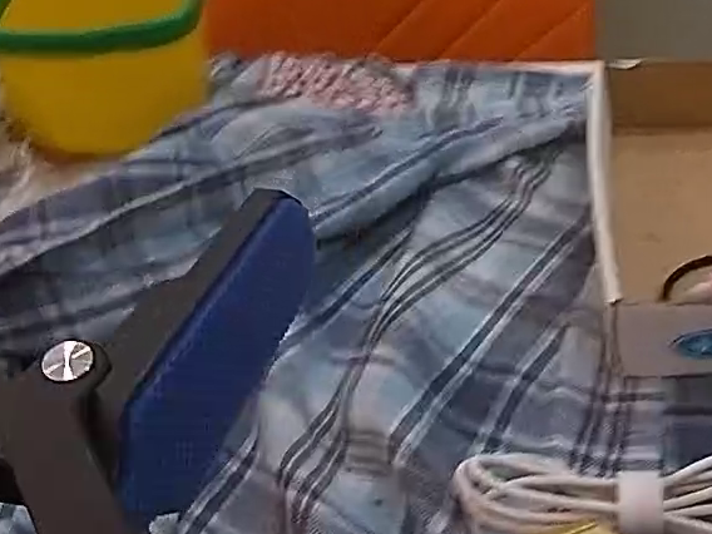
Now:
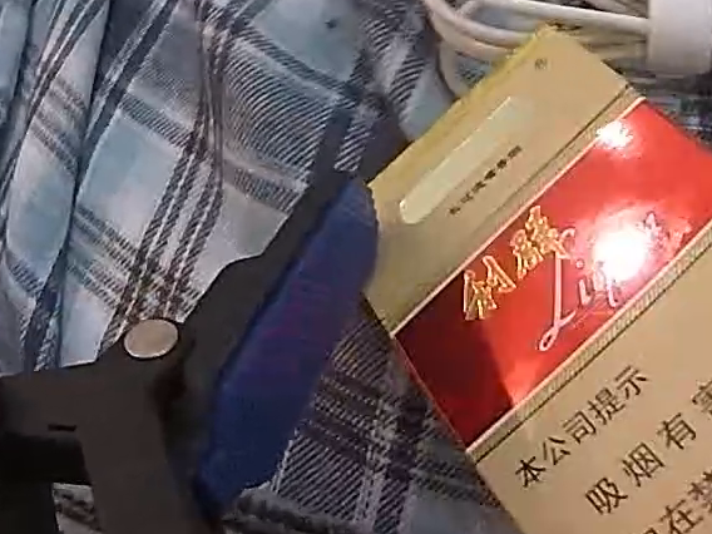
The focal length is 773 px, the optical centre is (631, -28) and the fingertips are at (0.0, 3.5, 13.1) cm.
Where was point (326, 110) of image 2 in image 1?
out of view
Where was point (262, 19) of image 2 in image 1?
[331, 491]
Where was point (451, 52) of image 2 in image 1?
[477, 524]
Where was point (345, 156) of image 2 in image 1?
out of view
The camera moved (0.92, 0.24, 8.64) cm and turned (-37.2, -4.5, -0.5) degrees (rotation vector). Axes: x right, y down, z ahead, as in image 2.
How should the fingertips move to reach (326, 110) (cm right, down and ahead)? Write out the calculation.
In image 1: out of view, so can't triangulate
Estimated depth ≈ 14.8 cm
Right of the camera ≈ -6.3 cm
Down from the camera ≈ 2.8 cm
From the fingertips = (right, down, depth) − fingertips = (-6.3, 2.8, 14.8) − (0.0, 3.5, 13.1) = (-6.3, -0.7, 1.7) cm
Is that point where the fingertips would close? no
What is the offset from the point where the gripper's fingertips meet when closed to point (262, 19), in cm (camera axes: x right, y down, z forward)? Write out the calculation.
In image 1: (331, 491)
Lens distortion: too large to triangulate
Estimated depth ≈ 15.9 cm
Right of the camera ≈ -8.3 cm
Down from the camera ≈ 1.0 cm
From the fingertips = (right, down, depth) − fingertips = (-8.3, 1.0, 15.9) − (0.0, 3.5, 13.1) = (-8.3, -2.5, 2.8) cm
Is that point where the fingertips would close? no
